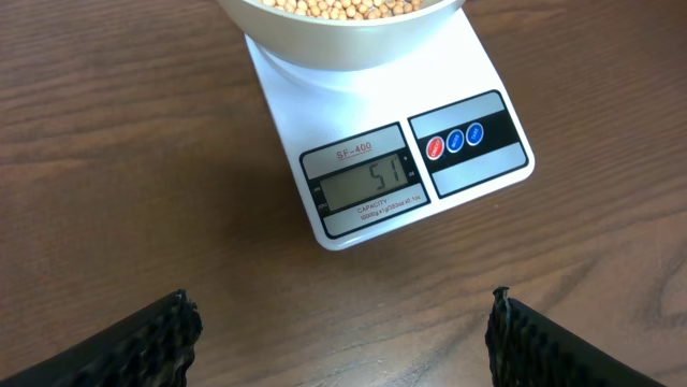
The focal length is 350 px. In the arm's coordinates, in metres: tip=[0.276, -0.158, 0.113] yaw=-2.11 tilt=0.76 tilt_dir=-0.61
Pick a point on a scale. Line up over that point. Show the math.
Scale: pixel (404, 140)
Where the gripper would land: (331, 308)
Offset right in the image ≈ 0.043 m
Offset up in the image ≈ 0.103 m
Image right, in the arm's axes = (cos(yaw), sin(yaw)) = (cos(-2.11), sin(-2.11)) = (-0.513, -0.858)
Image up, in the arm's axes = (-sin(yaw), cos(yaw)) = (0.858, -0.513)
Move = offset right × image right + offset up × image up = 0.043 × (-0.513, -0.858) + 0.103 × (0.858, -0.513) = (0.066, -0.090) m
Target = tip + move = (0.276, -0.158) + (0.066, -0.090) = (0.342, -0.248) m
Distance to move = √(0.066² + (-0.090)²) = 0.112 m
Lined up already (within 0.02 m)? 0.112 ≥ 0.02, so no
